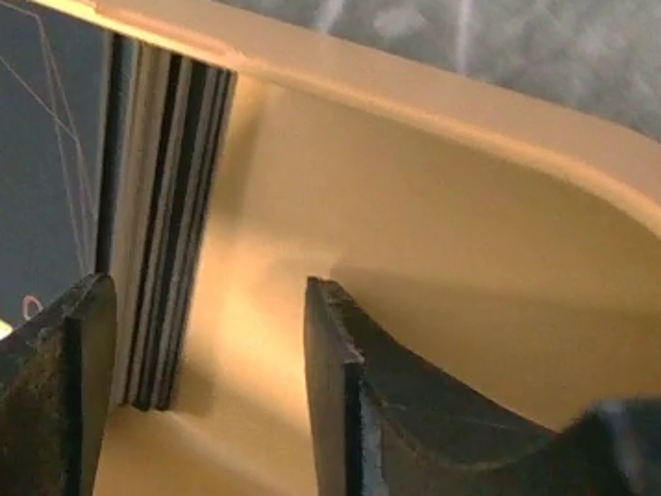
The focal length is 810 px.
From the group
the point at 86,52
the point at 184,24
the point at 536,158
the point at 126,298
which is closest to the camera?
the point at 536,158

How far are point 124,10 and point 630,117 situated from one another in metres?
0.08

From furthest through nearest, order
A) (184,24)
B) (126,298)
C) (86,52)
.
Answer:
1. (126,298)
2. (86,52)
3. (184,24)

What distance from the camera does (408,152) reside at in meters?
0.14

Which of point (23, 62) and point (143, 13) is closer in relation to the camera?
point (143, 13)

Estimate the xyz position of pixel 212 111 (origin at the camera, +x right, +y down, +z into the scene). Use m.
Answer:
(-0.023, -0.026, 0.152)

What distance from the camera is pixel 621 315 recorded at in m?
0.13

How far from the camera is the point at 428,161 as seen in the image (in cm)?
13.9

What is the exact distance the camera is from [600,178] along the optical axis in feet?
0.29

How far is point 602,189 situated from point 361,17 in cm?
6.9

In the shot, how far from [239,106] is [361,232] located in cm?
3.4

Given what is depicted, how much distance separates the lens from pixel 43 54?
14.4cm

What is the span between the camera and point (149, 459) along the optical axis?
0.17 meters

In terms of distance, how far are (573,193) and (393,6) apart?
0.145ft

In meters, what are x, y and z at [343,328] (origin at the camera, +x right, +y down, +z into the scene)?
(0.002, 0.012, 0.125)

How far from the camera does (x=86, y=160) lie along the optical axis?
14.6 centimetres

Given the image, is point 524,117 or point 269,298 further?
point 269,298

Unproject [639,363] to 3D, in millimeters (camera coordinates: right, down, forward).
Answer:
(47, 18, 132)

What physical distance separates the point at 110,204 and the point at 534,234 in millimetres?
75

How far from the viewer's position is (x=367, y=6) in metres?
0.14

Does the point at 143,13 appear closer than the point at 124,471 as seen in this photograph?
Yes

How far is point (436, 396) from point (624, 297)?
0.165 feet

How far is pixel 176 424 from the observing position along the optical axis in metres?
0.18
